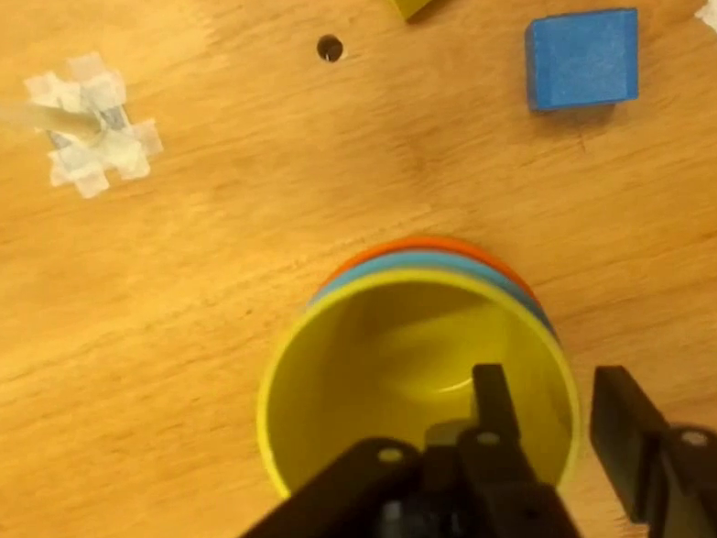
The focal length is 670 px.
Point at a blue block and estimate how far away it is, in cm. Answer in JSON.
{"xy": [584, 60], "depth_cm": 22.6}
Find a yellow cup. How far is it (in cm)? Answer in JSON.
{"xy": [368, 364], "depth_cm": 24.7}
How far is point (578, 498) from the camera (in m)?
0.307
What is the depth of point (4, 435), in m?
0.309
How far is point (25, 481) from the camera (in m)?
0.315
